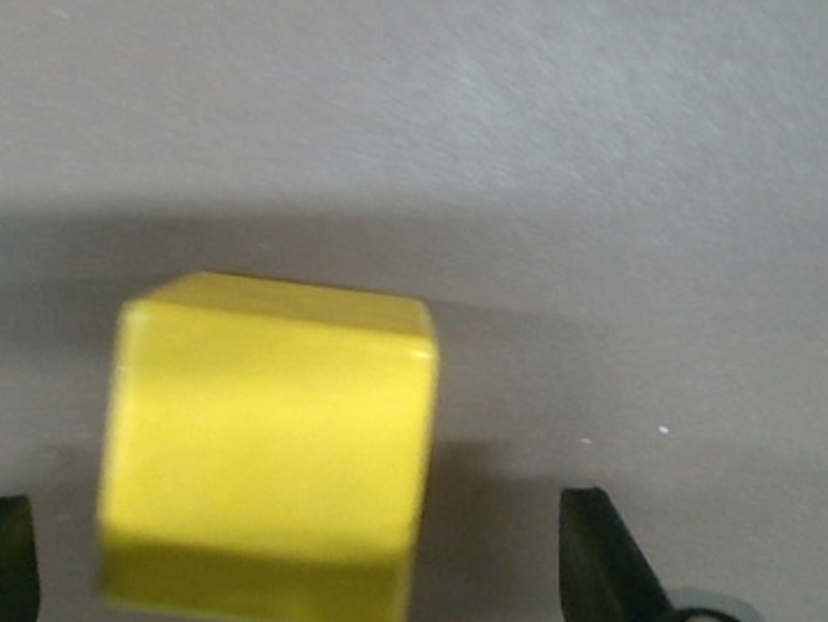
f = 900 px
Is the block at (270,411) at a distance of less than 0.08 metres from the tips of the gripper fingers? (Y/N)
Y

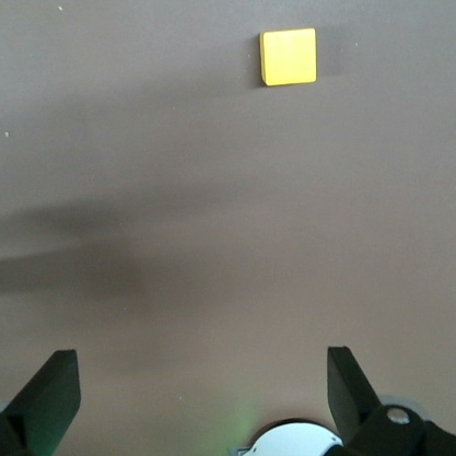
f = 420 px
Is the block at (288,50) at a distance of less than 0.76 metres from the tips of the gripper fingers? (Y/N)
Y

